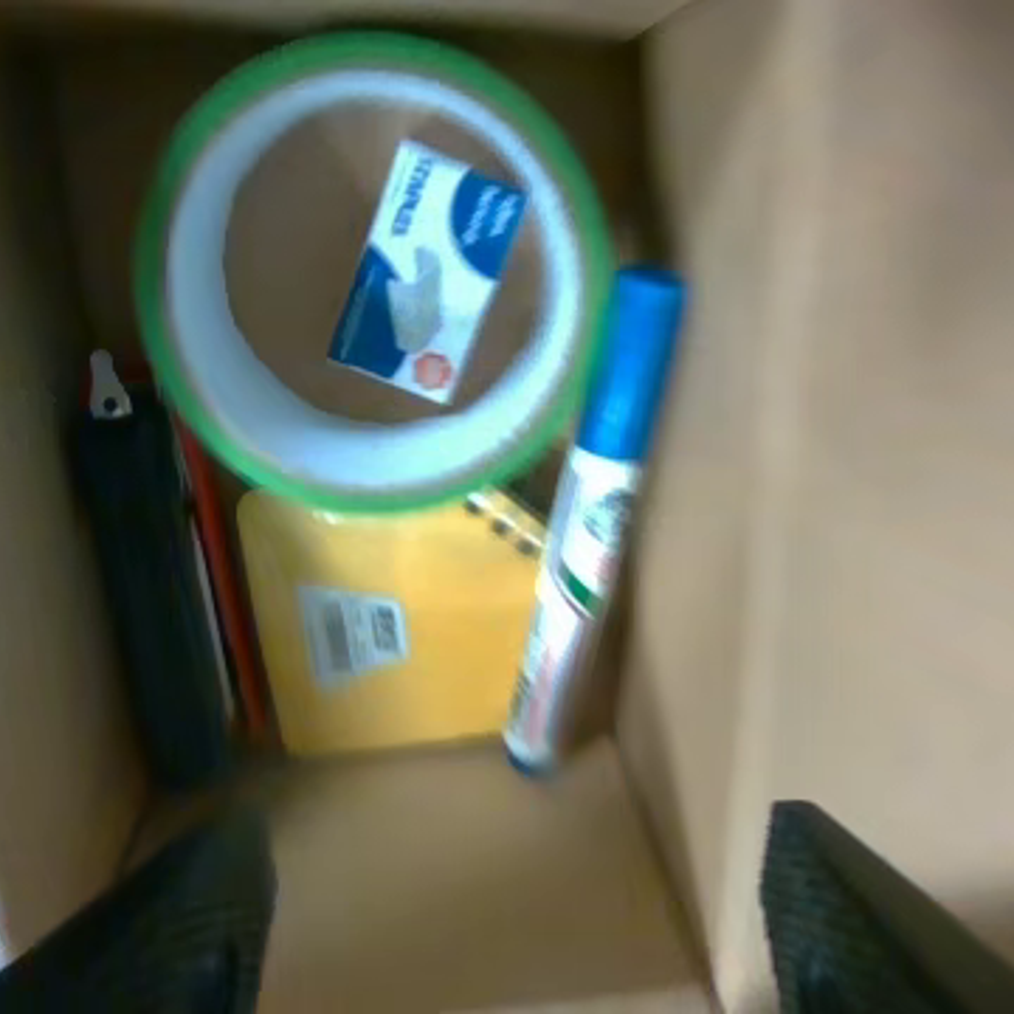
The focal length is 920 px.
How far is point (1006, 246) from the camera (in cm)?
13.5
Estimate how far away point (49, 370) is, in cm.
18.5
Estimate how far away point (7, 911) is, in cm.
16.2
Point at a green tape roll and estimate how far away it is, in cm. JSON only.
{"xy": [339, 463], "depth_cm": 19.6}
